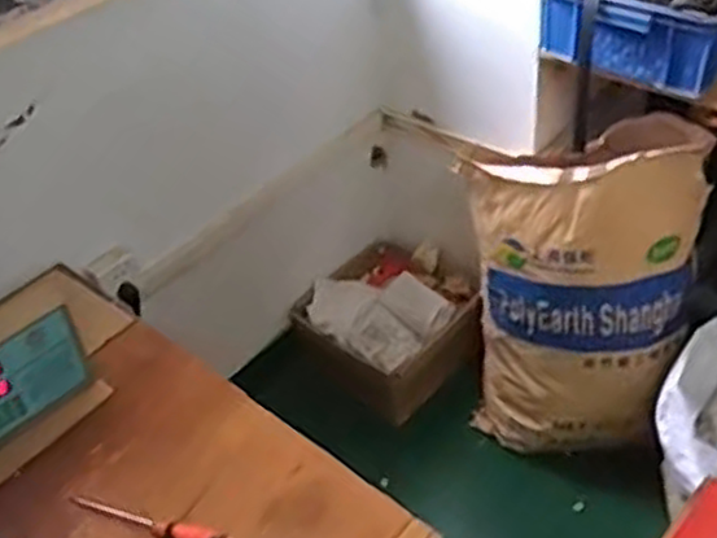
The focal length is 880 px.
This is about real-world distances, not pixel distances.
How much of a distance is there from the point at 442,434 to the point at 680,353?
20.70 inches

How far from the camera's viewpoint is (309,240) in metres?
1.916

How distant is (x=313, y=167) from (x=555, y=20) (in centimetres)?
57.9

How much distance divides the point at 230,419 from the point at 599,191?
2.402ft

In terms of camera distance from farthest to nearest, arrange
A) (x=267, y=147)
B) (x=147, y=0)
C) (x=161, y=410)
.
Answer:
(x=267, y=147), (x=147, y=0), (x=161, y=410)

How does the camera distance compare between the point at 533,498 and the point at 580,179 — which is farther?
the point at 533,498

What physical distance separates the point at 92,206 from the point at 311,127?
22.58 inches

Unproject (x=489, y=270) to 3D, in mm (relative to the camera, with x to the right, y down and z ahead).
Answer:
(241, 0, 1650)

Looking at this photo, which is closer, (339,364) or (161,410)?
(161,410)

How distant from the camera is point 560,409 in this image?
1683 mm

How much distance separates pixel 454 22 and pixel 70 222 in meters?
0.933

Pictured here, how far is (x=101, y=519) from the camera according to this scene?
1.054 metres

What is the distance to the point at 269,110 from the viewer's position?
1770 mm

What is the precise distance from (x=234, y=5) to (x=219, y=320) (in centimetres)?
62.9

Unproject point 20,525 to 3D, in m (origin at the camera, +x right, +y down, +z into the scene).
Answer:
(-0.393, 0.296, 1.035)

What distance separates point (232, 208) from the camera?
5.531 feet

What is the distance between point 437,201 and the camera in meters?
2.119

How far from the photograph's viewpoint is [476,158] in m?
1.590

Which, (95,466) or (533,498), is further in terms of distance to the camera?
(533,498)

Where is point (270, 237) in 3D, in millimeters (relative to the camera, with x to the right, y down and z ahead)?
(-183, -66, 1814)

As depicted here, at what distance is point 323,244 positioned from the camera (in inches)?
77.28

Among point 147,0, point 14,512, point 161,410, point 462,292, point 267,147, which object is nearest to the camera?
point 14,512

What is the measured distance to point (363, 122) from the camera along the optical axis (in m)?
1.928
